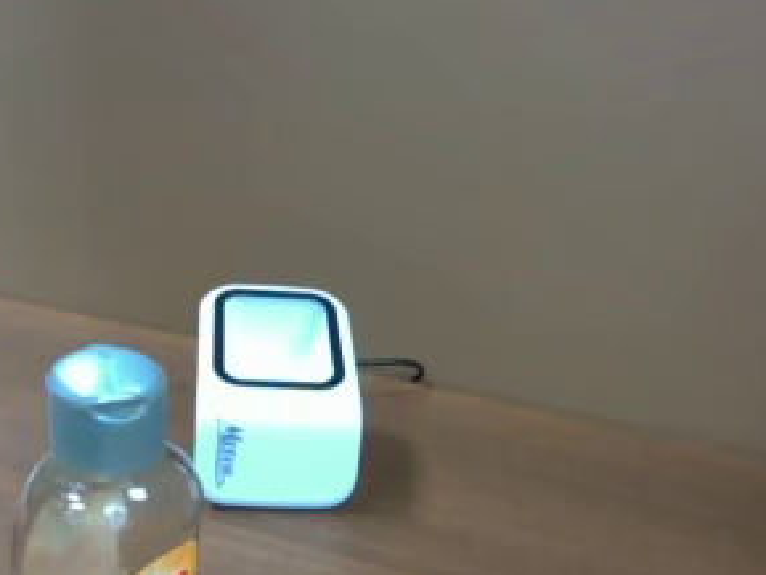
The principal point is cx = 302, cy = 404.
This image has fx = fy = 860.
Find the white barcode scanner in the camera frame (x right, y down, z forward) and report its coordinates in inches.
(-0.5, 0.9, 18.0)
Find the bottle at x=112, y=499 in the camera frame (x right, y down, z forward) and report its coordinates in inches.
(-2.0, 1.0, 9.0)
